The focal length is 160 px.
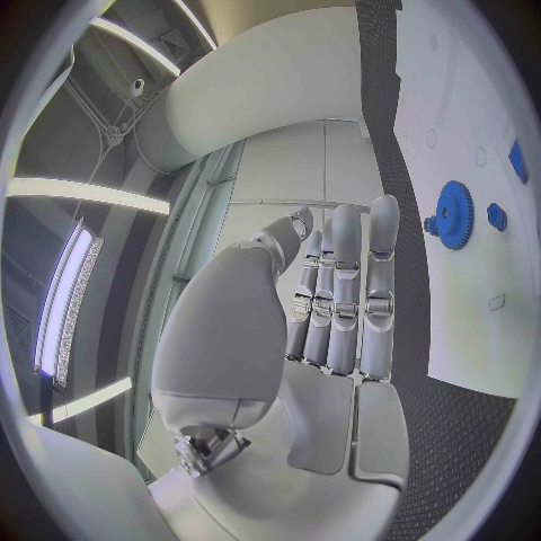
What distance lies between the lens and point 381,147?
29.6 cm

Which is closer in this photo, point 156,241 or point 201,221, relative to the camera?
point 156,241

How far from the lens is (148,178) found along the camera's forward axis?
1317 millimetres

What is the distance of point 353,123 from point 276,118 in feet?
2.286

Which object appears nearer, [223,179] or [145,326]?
[145,326]

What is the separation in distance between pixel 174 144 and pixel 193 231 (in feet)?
2.783

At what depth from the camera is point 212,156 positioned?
185.9 cm

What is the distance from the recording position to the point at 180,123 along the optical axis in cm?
97.2

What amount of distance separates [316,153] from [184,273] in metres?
1.675

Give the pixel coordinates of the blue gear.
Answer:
(454,215)

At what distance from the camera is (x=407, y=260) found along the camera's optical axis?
22.6 cm

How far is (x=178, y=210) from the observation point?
154.8 centimetres

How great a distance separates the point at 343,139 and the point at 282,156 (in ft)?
1.760

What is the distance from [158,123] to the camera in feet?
3.033

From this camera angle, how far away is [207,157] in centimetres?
177.1

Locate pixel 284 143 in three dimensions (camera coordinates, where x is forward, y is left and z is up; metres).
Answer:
(1.200, -0.103, 0.926)

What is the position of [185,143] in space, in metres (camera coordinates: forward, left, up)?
(1.170, 0.869, 1.014)

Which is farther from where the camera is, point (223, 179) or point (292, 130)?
point (223, 179)
